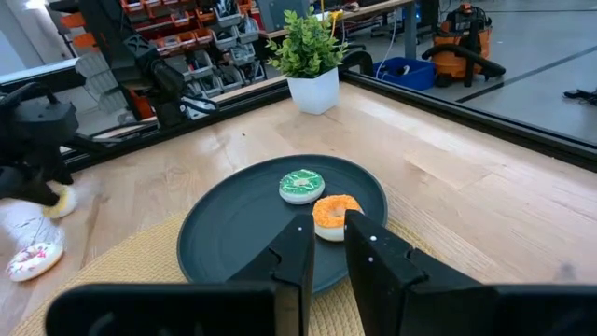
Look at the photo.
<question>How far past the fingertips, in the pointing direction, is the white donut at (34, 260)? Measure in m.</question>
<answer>about 0.161 metres</answer>
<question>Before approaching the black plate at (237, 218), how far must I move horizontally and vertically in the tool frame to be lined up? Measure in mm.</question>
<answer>76 millimetres left; 104 millimetres down</answer>
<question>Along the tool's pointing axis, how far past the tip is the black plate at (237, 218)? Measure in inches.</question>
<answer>about 7.2 inches</answer>
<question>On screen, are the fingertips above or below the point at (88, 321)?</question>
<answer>above</answer>
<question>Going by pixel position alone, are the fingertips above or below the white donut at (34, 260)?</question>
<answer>above</answer>
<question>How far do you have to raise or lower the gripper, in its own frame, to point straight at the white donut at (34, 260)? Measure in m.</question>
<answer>0.142 metres down</answer>
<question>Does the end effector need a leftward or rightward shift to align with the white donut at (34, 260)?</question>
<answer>left</answer>
